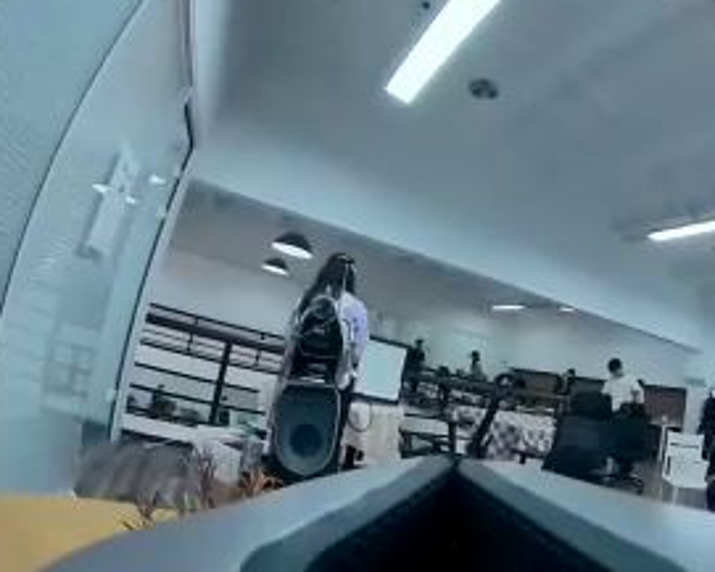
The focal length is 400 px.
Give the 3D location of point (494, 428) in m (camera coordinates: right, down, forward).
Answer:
(1.011, 1.107, 2.823)

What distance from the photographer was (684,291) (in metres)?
5.163

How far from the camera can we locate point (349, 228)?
3761 mm

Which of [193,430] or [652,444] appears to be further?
[652,444]

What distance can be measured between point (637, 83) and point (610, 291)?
124.11 inches

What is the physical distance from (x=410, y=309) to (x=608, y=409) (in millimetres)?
3301

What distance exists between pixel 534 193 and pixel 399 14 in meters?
2.772

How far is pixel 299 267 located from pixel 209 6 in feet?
13.345

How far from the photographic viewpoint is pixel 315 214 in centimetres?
366.3

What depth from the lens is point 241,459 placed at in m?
2.760

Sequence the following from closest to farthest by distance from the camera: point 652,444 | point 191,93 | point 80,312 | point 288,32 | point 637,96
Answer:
point 80,312, point 191,93, point 637,96, point 288,32, point 652,444

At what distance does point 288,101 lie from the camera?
3.672 meters

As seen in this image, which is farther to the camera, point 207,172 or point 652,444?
point 652,444

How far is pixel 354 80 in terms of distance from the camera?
12.346ft

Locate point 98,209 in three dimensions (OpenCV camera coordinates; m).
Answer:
(-1.127, -0.315, 1.638)

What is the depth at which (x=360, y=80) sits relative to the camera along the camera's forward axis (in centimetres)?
374.4

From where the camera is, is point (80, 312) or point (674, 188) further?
point (674, 188)

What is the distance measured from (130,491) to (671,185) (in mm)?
5786

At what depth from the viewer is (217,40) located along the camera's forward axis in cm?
232.4

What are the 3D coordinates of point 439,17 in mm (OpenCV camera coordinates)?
(375, -1431, 1829)

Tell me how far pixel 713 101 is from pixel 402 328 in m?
4.508

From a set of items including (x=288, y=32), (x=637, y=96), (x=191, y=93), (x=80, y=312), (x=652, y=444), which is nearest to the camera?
(x=80, y=312)

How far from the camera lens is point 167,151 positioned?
2.467 meters
